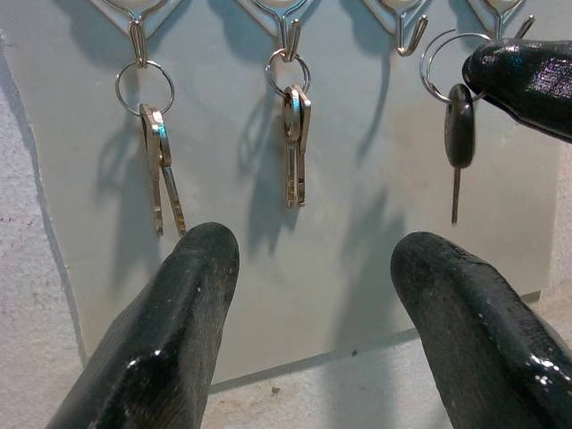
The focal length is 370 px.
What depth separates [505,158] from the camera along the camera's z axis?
0.714 ft

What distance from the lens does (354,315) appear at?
212 mm

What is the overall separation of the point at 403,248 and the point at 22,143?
0.150m

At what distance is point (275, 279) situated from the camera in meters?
0.190

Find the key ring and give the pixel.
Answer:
[443,64]

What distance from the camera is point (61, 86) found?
14.4 cm

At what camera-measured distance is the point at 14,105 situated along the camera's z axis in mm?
141

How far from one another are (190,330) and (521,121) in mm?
141

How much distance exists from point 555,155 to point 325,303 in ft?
0.569

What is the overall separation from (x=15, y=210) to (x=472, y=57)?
19.4 centimetres

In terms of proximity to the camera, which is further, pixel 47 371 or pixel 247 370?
pixel 247 370

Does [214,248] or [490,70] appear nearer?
[214,248]

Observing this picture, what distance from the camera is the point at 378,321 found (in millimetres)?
219

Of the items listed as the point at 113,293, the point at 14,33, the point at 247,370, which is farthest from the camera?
the point at 247,370

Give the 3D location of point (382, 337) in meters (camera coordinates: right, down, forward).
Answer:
(0.056, 0.078, 0.223)

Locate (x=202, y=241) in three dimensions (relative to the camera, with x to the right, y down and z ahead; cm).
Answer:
(-2.1, 0.7, 8.8)

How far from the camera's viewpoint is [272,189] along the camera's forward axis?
0.178 metres

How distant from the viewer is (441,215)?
0.699 feet
